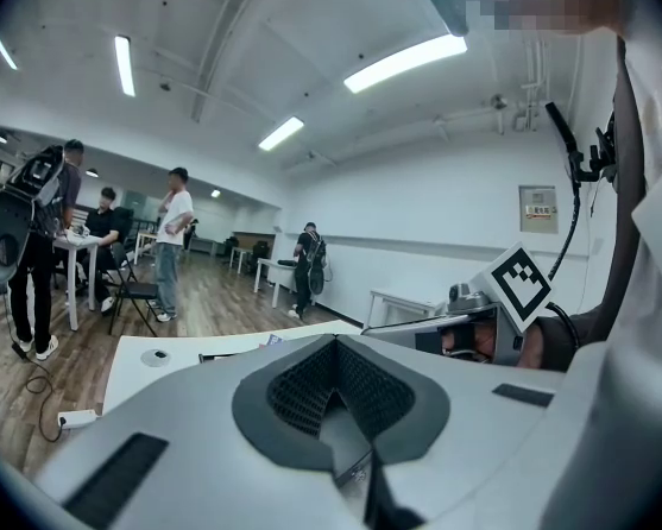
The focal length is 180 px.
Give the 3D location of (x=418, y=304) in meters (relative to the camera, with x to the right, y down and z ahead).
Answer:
(0.919, 0.432, 1.775)

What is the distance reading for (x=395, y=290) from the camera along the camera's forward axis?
2551mm

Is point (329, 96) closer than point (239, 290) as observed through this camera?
Yes

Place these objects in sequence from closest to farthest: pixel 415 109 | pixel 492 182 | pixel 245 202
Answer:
1. pixel 492 182
2. pixel 415 109
3. pixel 245 202

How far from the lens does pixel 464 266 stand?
191.9 centimetres

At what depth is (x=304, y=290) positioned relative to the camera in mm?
2837

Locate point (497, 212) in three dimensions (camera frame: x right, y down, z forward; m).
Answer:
(1.945, -0.571, 1.585)

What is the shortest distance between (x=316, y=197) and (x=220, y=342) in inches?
148.64

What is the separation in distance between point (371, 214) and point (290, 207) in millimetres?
2478

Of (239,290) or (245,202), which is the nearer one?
(239,290)

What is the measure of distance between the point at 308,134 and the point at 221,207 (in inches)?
149.16

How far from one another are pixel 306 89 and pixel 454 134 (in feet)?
7.580

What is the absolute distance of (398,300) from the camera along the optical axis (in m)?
1.941

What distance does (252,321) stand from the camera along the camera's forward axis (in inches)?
88.92

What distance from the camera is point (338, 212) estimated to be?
3.352 meters

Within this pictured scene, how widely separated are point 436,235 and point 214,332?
2.880 meters

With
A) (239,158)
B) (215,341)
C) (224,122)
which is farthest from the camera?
(239,158)

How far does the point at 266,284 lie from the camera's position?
4.506m

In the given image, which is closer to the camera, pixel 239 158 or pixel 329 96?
pixel 329 96

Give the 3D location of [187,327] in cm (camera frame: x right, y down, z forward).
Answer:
(-152.5, 69.9, 159.9)

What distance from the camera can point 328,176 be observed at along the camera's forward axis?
3.593 meters

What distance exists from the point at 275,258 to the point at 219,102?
12.405 ft

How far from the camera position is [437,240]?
2.110 m
